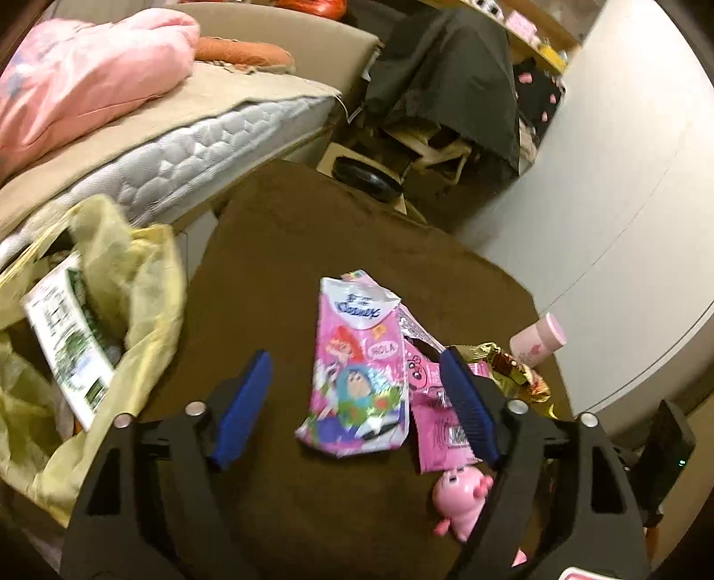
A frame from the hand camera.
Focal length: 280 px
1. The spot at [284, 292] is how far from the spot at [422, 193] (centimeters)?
120.8 cm.
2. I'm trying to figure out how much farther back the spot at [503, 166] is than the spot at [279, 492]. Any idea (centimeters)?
78.7 cm.
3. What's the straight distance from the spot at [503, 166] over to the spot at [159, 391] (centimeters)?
117.0 cm.
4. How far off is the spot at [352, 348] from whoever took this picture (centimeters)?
15.6 cm.
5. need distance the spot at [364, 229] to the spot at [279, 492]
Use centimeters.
24.9 cm.
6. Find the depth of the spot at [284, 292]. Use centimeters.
19.0 cm.
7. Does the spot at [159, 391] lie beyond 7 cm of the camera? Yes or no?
Yes.
